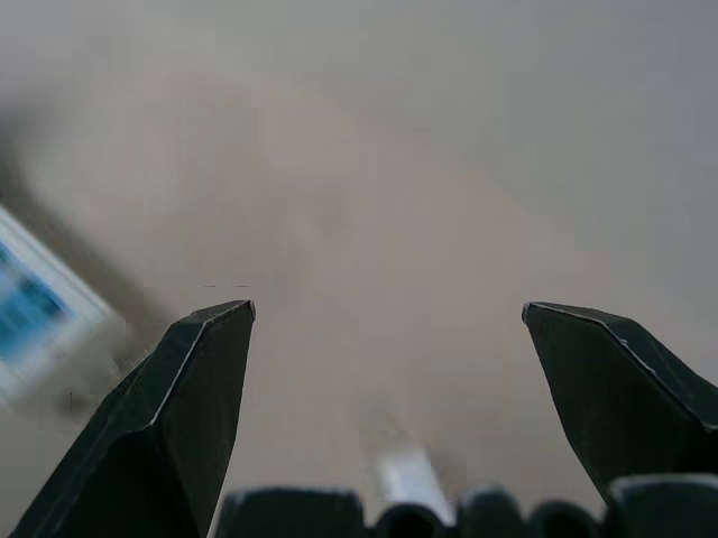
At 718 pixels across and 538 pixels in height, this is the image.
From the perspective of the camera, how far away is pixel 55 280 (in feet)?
0.730

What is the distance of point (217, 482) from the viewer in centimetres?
7.5

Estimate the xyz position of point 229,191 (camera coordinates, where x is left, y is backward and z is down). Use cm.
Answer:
(8.1, -28.7, -5.0)

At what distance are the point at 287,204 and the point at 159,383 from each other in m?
0.232

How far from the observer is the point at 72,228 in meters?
0.262

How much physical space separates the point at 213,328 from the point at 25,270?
202mm

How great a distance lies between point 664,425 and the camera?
62 mm

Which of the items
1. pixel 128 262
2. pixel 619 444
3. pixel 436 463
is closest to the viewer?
pixel 619 444

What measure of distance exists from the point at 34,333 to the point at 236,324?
0.573 feet

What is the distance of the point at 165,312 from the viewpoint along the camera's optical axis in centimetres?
24.2

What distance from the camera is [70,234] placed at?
26.0 cm

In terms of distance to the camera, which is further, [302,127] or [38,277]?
[302,127]

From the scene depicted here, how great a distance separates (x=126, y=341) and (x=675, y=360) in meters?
0.236

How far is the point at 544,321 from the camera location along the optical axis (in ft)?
0.316

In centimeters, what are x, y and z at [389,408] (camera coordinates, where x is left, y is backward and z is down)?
(-1.8, -21.4, 6.8)

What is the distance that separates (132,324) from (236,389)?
174mm

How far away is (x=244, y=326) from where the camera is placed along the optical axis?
0.323ft

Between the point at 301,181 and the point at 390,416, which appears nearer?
the point at 390,416

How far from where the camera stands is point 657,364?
0.066 meters

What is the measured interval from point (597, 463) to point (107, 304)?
9.50 inches

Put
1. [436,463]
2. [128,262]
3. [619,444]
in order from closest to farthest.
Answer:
1. [619,444]
2. [436,463]
3. [128,262]

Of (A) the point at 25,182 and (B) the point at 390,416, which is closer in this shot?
(B) the point at 390,416

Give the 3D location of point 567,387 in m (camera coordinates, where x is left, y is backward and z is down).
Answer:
(-0.042, -0.087, 0.024)
